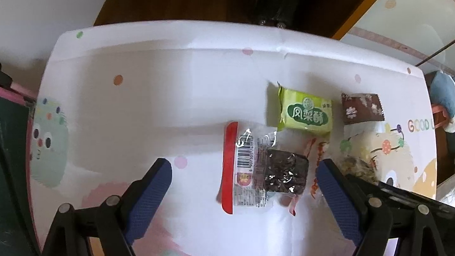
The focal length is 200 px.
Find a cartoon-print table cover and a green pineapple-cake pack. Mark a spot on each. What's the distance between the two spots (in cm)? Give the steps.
Cartoon-print table cover: pixel (167, 89), depth ≈ 18.1 cm
Green pineapple-cake pack: pixel (306, 112), depth ≈ 18.5 cm
Difference in the image plane ≈ 13.8 cm
Depth difference = 18.5 − 18.1 = 0.4 cm
Distance = √(difference in the image plane² + depth difference²) = √(13.8² + 0.4²) = 13.8 cm
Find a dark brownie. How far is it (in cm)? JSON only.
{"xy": [262, 171], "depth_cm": 17.2}
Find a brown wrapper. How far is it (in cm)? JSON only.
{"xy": [361, 108], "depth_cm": 19.7}
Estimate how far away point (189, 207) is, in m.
0.15
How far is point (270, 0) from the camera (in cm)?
84.2
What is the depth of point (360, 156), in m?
0.19
